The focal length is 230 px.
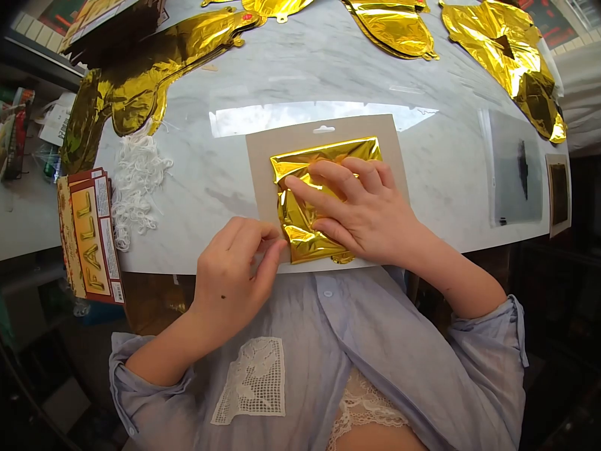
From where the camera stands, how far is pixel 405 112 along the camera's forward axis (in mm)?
267

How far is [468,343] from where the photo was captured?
23.2cm

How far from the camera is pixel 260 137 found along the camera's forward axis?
0.269 meters

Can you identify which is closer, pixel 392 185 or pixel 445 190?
pixel 392 185

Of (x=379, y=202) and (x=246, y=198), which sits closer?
(x=379, y=202)

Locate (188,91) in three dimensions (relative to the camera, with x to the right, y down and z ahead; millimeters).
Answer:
(-159, -185, 257)

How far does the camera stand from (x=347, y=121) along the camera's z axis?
0.268 m

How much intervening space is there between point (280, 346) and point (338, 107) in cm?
29.2

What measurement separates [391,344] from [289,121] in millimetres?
286

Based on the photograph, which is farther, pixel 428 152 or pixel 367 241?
pixel 428 152

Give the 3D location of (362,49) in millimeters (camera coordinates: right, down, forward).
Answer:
(88, -256, 254)

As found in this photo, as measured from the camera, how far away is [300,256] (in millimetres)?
279

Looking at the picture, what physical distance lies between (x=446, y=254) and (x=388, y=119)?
19.4cm

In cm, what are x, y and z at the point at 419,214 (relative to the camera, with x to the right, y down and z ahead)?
(16.0, -1.3, 28.2)

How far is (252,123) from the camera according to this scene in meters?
0.266

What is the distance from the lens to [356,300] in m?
0.291

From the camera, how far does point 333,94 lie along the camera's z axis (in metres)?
0.263

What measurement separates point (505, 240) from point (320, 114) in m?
0.386

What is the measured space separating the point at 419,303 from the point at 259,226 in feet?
2.542

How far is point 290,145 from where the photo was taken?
0.269 meters

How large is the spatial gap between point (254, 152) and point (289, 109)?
7.1 centimetres
